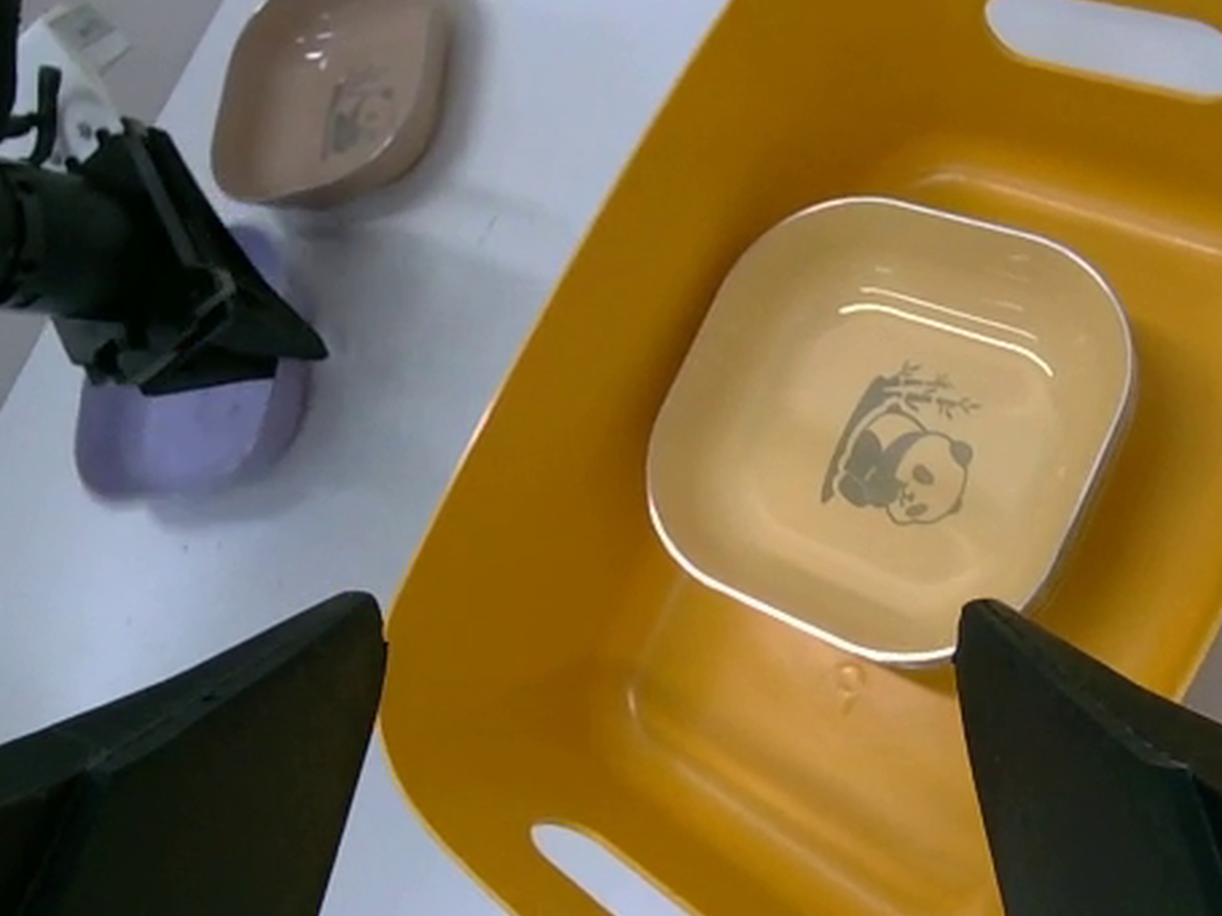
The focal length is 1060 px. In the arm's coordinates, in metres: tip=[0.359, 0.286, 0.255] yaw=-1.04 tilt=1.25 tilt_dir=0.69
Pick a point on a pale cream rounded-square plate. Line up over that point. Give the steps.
Pale cream rounded-square plate: pixel (887, 425)
Going straight down, the gripper lands at: (1000, 758)
Gap right in the picture ≈ -0.022 m
Gap up in the picture ≈ 0.110 m
Picture right, in the arm's axes = (cos(yaw), sin(yaw)) = (cos(-1.04), sin(-1.04)) = (0.506, -0.862)
Picture up, in the arm's axes = (-sin(yaw), cos(yaw)) = (0.862, 0.506)
Move = gap right · picture right + gap up · picture up = -0.022 · (0.506, -0.862) + 0.110 · (0.862, 0.506) = (0.084, 0.075) m
New position = tip + move = (0.359, 0.286) + (0.084, 0.075) = (0.443, 0.361) m
Length of the move = √(0.084² + 0.075²) = 0.113 m
Lined up before moving (within 0.02 m)? 0.113 ≥ 0.02, so no
